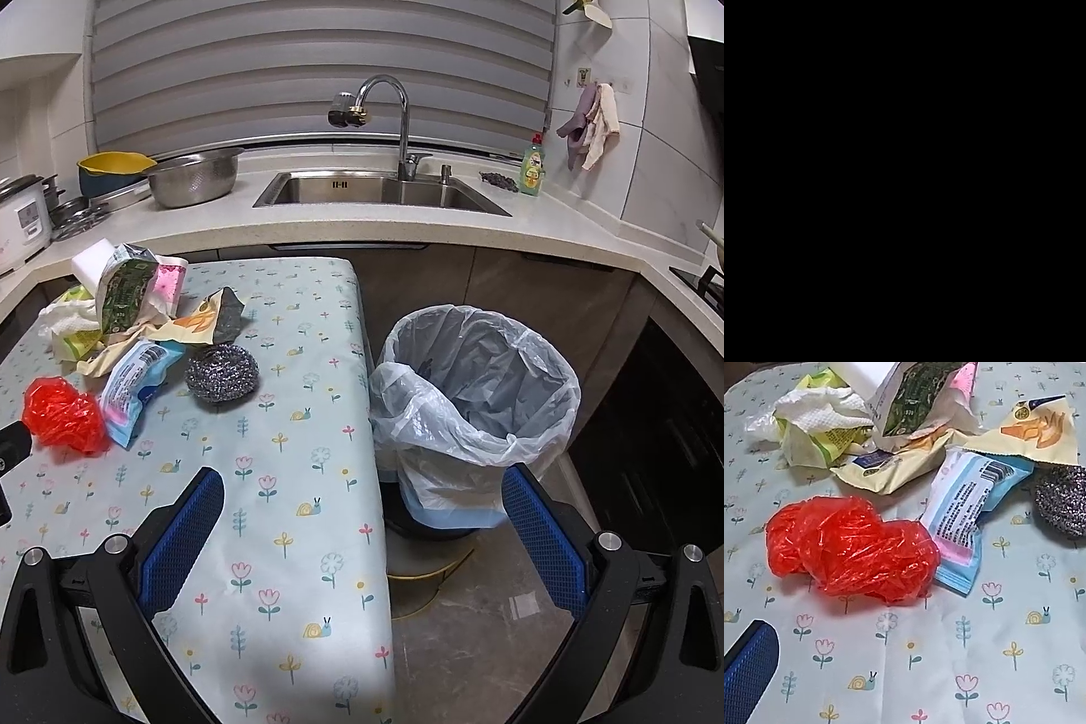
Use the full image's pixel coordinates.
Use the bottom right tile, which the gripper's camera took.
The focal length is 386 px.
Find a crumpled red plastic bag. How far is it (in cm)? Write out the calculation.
Position in the image: (854, 552)
Opposite edges: (846, 596), (858, 497)
Apparent size = sqrt((858 - 846)^2 + (596 - 497)^2) = 100 px
Real size: about 7.1 cm
Distance = focal length * real size / apparent size = 386 * 7.1 / 100 = 27.4 cm
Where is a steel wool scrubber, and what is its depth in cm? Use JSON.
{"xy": [1078, 499], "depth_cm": 30.7}
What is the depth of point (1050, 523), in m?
0.33
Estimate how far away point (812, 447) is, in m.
0.37
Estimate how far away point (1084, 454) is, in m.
0.39
